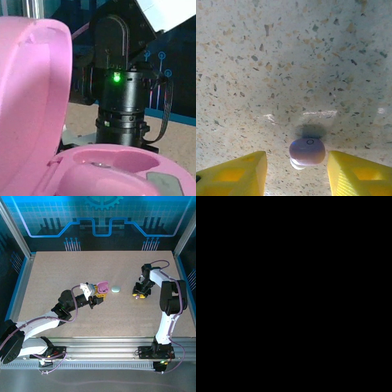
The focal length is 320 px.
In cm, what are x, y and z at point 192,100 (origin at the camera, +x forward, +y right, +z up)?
(70.7, 21.5, -0.6)

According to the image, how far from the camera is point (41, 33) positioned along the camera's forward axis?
0.070m

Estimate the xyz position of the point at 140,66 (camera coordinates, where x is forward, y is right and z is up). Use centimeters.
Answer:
(35.3, 4.8, 3.6)

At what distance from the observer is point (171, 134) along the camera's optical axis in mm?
637

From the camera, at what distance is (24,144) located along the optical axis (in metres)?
0.081

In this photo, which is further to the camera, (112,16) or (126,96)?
(126,96)

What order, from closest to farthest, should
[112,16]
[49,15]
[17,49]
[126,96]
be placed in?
[17,49], [112,16], [126,96], [49,15]

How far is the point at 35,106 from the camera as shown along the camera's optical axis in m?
0.084

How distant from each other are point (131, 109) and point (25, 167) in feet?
0.917

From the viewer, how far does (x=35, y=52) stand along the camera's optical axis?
7.7cm

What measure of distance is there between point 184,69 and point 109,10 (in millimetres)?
417

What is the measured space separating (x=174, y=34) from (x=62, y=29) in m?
0.631

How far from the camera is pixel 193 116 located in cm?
71.9

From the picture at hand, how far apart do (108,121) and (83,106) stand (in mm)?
403

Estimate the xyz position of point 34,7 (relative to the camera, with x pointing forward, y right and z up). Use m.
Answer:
(0.803, -0.159, 0.229)

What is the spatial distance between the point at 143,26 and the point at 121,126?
115 mm

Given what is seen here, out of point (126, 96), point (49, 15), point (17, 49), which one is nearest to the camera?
point (17, 49)

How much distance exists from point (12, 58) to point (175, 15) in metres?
0.274

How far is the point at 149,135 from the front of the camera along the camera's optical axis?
635mm

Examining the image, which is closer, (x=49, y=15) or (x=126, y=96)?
(x=126, y=96)

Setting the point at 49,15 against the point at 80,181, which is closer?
the point at 80,181

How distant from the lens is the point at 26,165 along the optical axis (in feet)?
0.266

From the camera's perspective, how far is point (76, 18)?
78.3 centimetres
